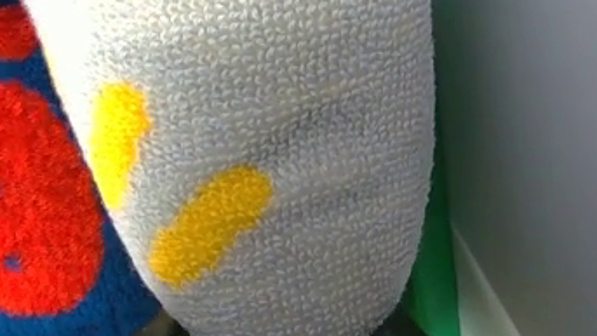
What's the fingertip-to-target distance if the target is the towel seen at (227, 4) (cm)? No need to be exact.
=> 8cm.
